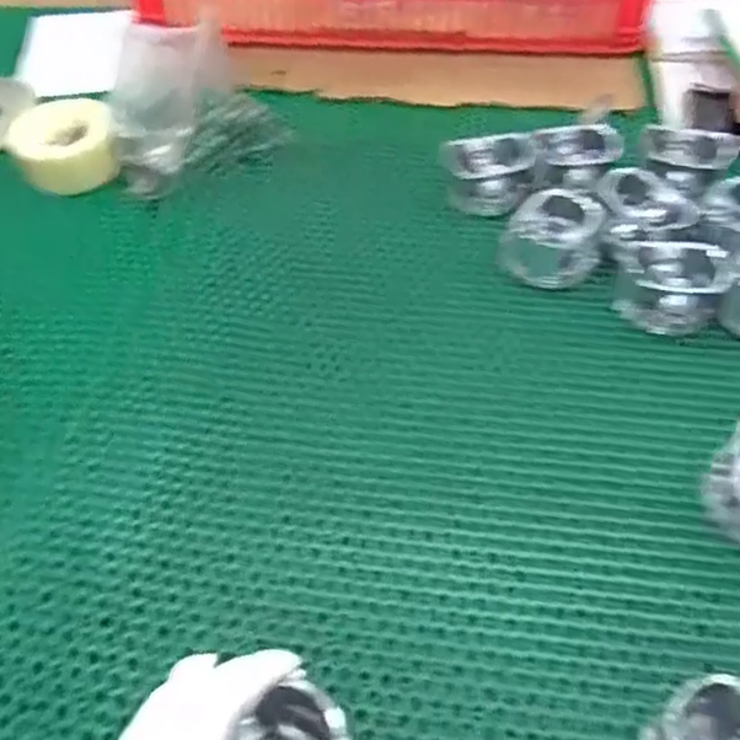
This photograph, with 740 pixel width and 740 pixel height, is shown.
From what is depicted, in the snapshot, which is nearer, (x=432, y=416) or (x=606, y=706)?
(x=606, y=706)

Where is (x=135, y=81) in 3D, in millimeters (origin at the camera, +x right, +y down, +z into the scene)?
(-220, -271, 731)

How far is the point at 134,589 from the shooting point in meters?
0.498

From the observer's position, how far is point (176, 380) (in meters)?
0.609

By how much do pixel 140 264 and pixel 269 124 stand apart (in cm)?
20.4

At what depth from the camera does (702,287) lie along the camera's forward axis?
1.967 feet

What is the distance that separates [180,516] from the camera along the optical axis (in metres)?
0.533

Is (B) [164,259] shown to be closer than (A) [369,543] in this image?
No

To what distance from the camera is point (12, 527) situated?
529mm

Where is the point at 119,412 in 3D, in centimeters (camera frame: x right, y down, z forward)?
(-18.5, 3.1, 58.8)

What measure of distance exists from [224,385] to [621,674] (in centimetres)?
33.3

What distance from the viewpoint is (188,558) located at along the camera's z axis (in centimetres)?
51.4

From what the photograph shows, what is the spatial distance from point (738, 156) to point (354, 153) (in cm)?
35.1

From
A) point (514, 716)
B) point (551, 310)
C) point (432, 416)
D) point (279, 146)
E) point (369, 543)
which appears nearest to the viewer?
point (514, 716)

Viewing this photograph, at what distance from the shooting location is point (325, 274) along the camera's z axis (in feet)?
2.227

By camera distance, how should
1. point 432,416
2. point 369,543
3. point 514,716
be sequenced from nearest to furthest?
point 514,716
point 369,543
point 432,416

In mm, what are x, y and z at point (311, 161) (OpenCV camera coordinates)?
(-57, -201, 757)

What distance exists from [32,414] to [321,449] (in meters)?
0.217

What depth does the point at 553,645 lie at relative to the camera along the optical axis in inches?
18.82

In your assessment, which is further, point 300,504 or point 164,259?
point 164,259

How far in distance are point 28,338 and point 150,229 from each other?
0.478 ft

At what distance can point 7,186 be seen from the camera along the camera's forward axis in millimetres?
748

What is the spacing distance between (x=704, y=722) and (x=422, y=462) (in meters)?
0.223
